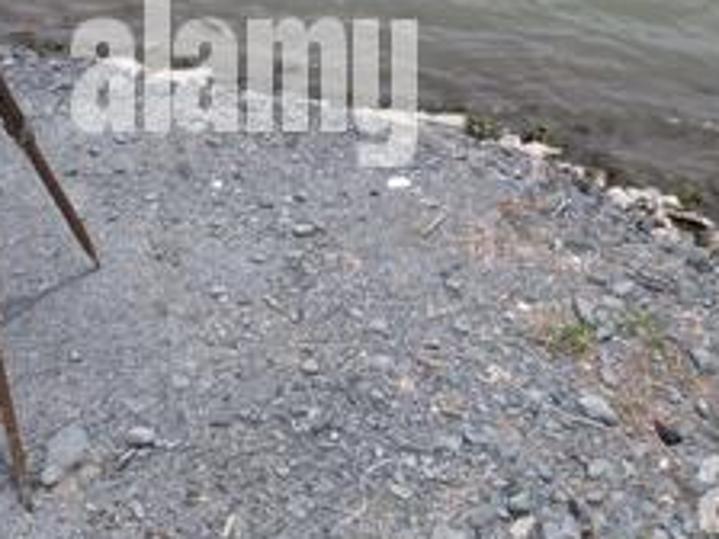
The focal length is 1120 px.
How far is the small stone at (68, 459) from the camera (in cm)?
510.9
